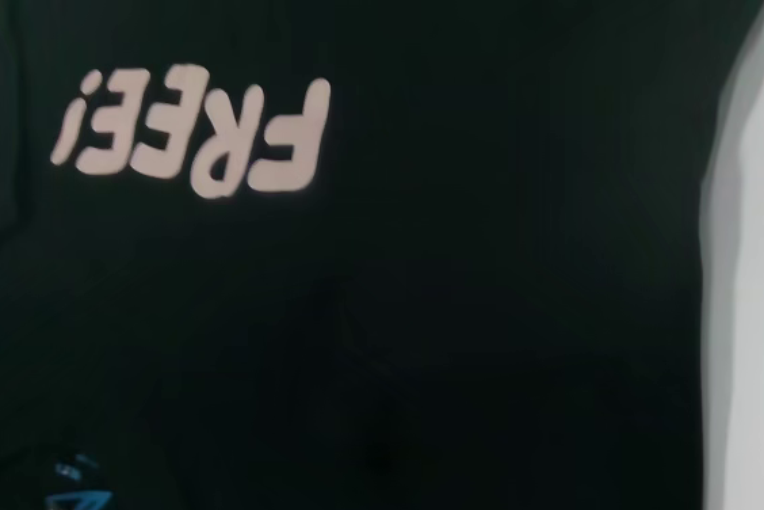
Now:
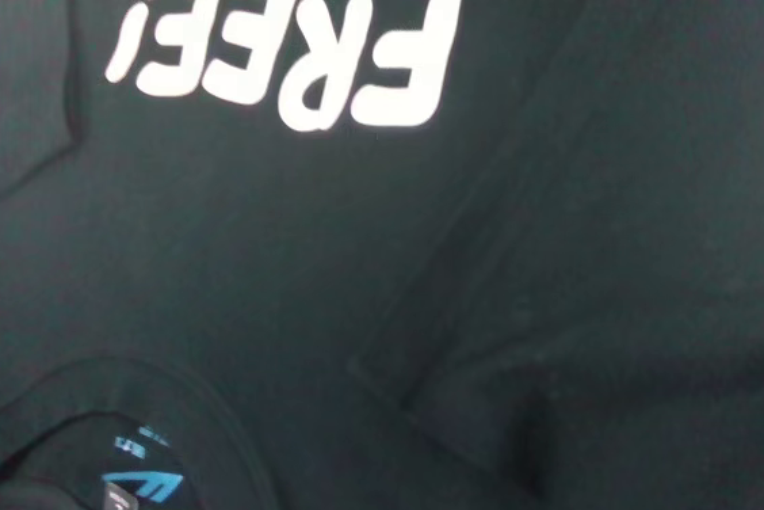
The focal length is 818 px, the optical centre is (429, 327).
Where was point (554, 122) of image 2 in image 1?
[400, 184]
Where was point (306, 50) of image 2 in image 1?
[213, 133]
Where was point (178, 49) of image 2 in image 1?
[110, 135]
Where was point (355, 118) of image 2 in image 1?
[251, 186]
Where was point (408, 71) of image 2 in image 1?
[291, 147]
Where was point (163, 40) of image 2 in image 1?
[98, 128]
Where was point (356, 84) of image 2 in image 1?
[252, 159]
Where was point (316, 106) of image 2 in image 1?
[220, 177]
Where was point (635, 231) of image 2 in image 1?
[458, 265]
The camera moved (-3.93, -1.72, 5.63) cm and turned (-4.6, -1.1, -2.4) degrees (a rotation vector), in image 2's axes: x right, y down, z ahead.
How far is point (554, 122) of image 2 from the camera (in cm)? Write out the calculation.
Same point in image 1: (400, 184)
Lens distortion: small
Without the rotation = (400, 184) rotated by (4.6, 1.1, 2.4) degrees = (423, 115)
Disparity in x = 423 - 554 = -131 px
Pixels from centre = 423 - 429 = -6 px
Depth = (focal length * move right - pixels from centre * move ahead) / disparity = (818 * (-3.93) - (-6) * 5.63) / (-131) = (-3214.74 - (-33.78)) / (-131) = -3180.96 / (-131) = 24.3 cm
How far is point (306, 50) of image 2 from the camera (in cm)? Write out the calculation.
Same point in image 1: (213, 133)
Lens distortion: small
Without the rotation = (213, 133) rotated by (4.6, 1.1, 2.4) degrees = (235, 54)
Disparity in x = 235 - 306 = -71 px
Pixels from centre = 235 - 429 = -194 px
Depth = (focal length * move right - pixels from centre * move ahead) / disparity = (818 * (-3.93) - (-194) * 5.63) / (-71) = (-3214.74 - (-1092.22)) / (-71) = -2122.52 / (-71) = 29.9 cm
